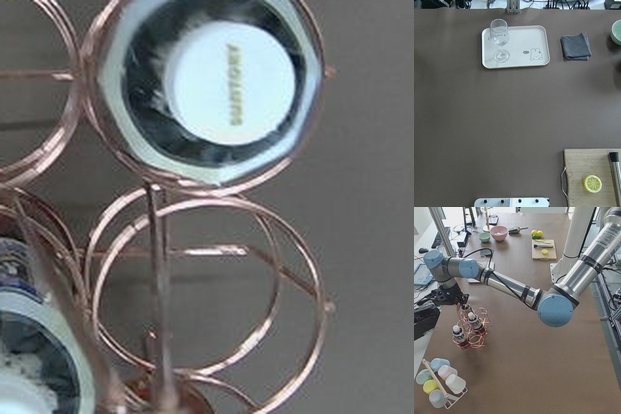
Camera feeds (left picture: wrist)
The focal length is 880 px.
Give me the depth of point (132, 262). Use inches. 17.6 in
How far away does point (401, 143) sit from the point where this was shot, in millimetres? 455 mm
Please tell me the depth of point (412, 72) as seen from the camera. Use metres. 0.451 m
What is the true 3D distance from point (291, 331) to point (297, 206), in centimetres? 6.3 cm
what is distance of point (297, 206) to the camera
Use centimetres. 45.2 cm
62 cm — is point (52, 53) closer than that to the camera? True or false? true
